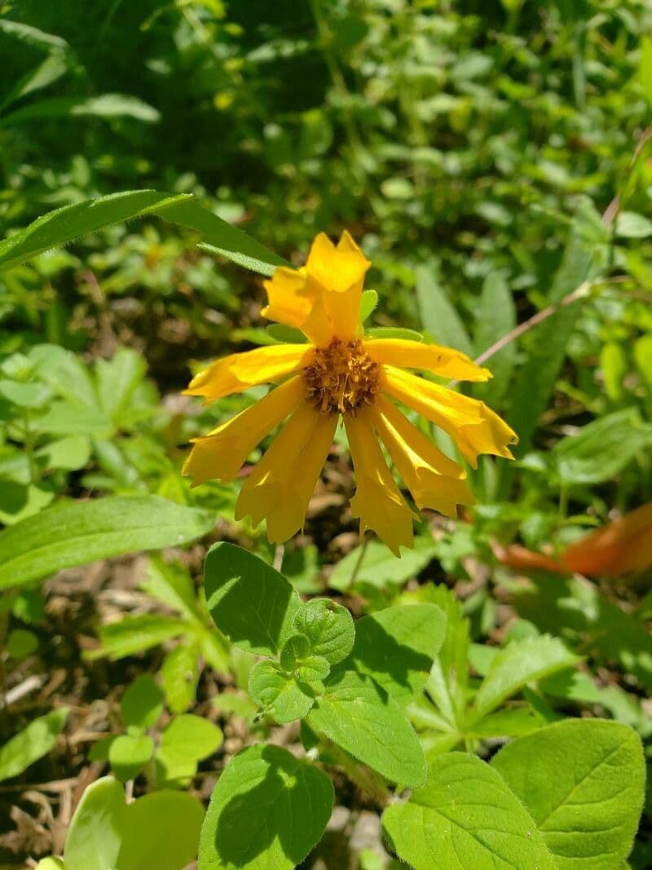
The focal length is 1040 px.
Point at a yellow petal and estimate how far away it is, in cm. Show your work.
Position in the image: (376, 487)
Edges: (353, 417), (398, 555)
Apparent span = sqrt((398 - 353)^2 + (555 - 417)^2) = 145 px
True span: about 2.4 cm
Distance from the camera = focal length * true span / apparent span = 1040 * 2.4 / 145 = 17.2 cm
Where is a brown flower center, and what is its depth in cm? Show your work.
Position in the image: (341, 377)
Edges: (314, 406), (365, 353)
Apparent span = sqrt((365 - 314)^2 + (406 - 353)^2) = 74 px
True span: about 1.2 cm
Distance from the camera = focal length * true span / apparent span = 1040 * 1.2 / 74 = 16.9 cm
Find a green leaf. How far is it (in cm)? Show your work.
Position in the image: (556, 325)
Edges: (519, 454), (594, 209)
Apparent span = sqrt((594 - 519)^2 + (454 - 209)^2) = 256 px
True span: about 5.9 cm
Distance from the camera = focal length * true span / apparent span = 1040 * 5.9 / 256 = 24.0 cm
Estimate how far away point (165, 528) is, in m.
0.182
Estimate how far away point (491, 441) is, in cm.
16.3
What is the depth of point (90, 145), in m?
0.293
